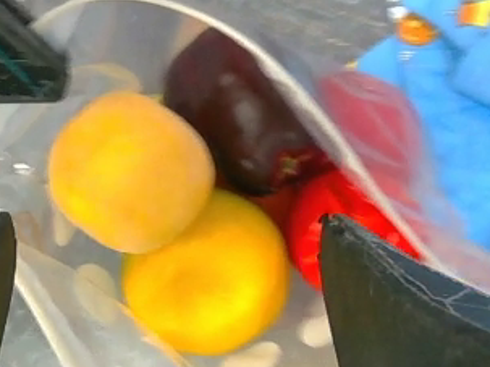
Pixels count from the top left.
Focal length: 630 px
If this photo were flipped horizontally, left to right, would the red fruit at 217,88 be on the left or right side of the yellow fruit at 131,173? left
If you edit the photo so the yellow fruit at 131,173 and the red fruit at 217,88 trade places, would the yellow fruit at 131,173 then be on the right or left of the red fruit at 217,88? right
